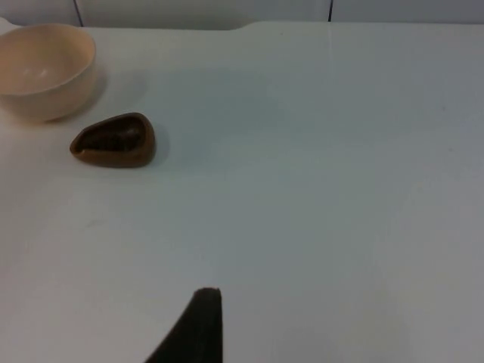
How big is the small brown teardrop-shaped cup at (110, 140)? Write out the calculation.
Physical size ≈ 9.0 cm
Edges: (73, 140), (154, 140)
Size in the image = 154 − 73 = 81 px
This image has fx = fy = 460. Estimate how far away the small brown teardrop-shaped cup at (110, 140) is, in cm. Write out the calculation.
Distance from the camera = focal length × physical size ÷ size in the image = 460 × 9.0 ÷ 81 = 51.1 cm
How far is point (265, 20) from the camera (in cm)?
73.2
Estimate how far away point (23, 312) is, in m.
0.420
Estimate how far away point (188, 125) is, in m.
0.578
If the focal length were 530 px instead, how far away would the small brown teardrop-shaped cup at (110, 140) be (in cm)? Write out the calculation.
Distance from the camera = focal length × physical size ÷ size in the image = 530 × 9.0 ÷ 81 = 58.9 cm
